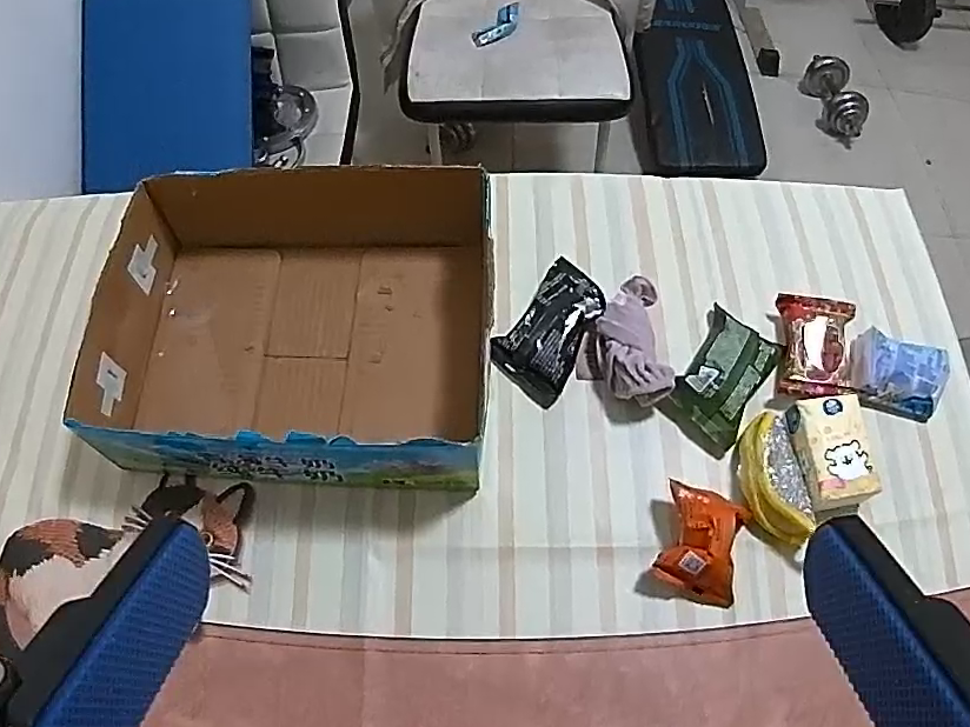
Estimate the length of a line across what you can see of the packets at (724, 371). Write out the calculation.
Real size ≈ 11.5 cm
Opposite edges: (688, 437), (750, 327)
Size in the image = √((750 - 688)² + (437 - 327)²) = 126 px
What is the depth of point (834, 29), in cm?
211.2
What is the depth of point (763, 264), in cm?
71.6
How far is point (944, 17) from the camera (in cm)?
224.4
